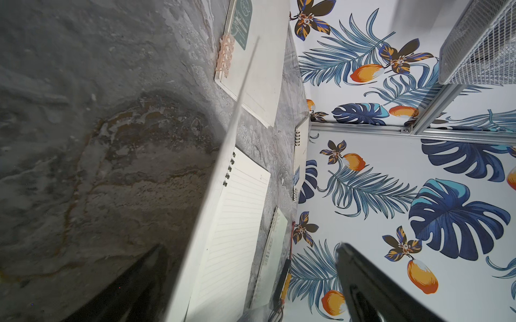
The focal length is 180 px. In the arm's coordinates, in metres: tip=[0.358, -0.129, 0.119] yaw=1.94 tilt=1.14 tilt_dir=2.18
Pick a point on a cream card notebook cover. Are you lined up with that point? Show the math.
Cream card notebook cover: pixel (257, 19)
Going straight down, the gripper lands at: (129, 206)
Error right in the picture: about 0.214 m
Error up in the picture: about 0.190 m
Picture right, in the arm's axes = (cos(yaw), sin(yaw)) = (cos(1.94), sin(1.94)) = (-0.361, 0.933)
Picture up, in the arm's axes = (-sin(yaw), cos(yaw)) = (-0.933, -0.361)
Move = error right * picture right + error up * picture up = 0.214 * (-0.361, 0.933) + 0.190 * (-0.933, -0.361) = (-0.255, 0.131) m
Target = tip + move = (0.358, -0.129) + (-0.255, 0.131) = (0.103, 0.002) m
Distance to move = sqrt((-0.255)^2 + 0.131^2) = 0.287 m
Lined up (within 0.02 m)? 0.287 >= 0.02, so no
